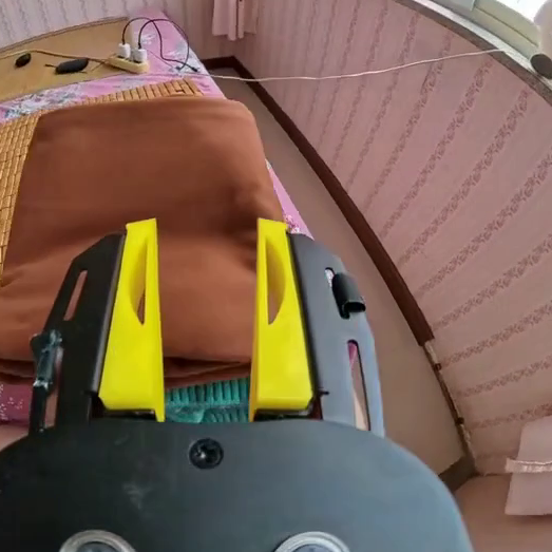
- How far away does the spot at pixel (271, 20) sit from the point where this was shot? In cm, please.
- 133.7 centimeters
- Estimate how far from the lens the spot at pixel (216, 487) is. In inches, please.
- 1.8 inches
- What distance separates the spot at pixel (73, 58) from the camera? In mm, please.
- 872 millimeters
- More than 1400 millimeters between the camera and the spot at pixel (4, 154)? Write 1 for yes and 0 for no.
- 0
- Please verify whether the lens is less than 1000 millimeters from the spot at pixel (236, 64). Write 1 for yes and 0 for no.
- 0
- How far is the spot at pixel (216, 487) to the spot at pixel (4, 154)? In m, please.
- 1.023 meters
